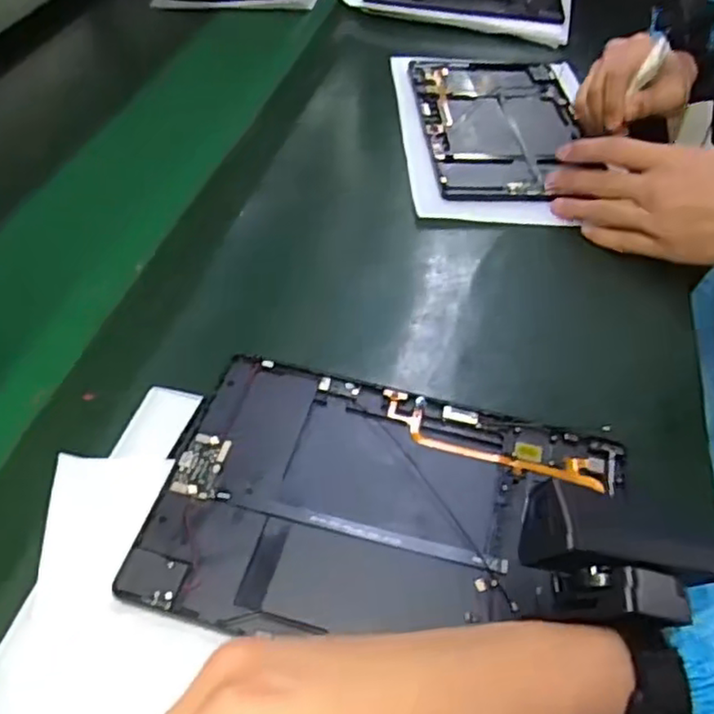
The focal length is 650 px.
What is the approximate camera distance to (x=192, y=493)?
34.2 cm

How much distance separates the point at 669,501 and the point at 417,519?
0.154 m

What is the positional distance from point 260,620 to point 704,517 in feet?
0.825

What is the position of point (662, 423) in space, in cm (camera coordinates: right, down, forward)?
(19.0, 4.2, 40.7)

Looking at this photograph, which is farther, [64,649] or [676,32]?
[676,32]

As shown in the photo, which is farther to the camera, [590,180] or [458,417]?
[590,180]

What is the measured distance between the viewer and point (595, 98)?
56.9 centimetres

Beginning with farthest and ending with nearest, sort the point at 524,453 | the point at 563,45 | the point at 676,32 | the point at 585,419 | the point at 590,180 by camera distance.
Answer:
the point at 563,45 → the point at 676,32 → the point at 590,180 → the point at 585,419 → the point at 524,453

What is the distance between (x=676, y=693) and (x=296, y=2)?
0.834 meters

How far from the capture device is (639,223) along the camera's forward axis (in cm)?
49.2

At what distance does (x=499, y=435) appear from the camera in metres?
0.372

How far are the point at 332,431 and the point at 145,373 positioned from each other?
0.129 meters

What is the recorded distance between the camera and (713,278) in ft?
2.331

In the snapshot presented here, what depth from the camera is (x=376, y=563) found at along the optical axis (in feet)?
1.061

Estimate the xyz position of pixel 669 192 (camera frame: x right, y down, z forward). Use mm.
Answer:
(226, -119, 471)

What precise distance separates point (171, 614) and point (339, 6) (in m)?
0.739

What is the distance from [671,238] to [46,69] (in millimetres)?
766

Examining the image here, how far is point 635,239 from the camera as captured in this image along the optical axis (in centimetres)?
49.7

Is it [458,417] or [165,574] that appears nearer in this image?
[165,574]

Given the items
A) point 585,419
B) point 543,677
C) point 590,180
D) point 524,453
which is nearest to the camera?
point 543,677

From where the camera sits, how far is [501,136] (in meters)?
0.616

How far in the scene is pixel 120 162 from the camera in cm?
54.3

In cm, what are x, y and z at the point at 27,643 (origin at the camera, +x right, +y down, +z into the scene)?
(-14.7, 12.8, 29.2)
